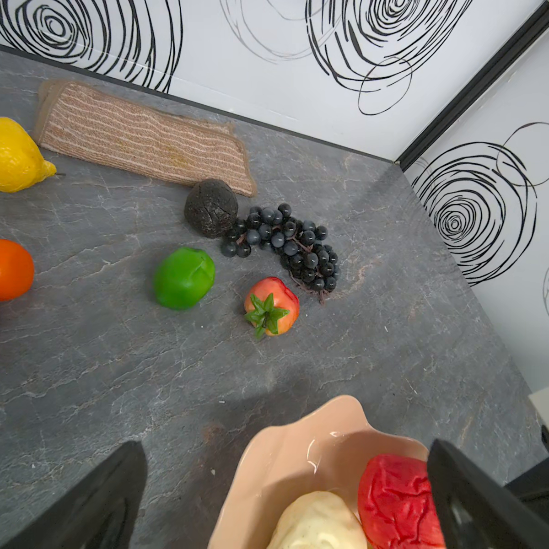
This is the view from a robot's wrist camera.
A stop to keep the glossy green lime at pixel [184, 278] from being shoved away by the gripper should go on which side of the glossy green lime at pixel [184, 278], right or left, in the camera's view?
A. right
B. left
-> B.
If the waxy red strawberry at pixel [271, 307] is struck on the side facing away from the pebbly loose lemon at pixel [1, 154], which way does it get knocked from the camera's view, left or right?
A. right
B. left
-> B.
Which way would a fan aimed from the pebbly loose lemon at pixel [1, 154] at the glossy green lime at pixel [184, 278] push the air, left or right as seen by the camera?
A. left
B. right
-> B.
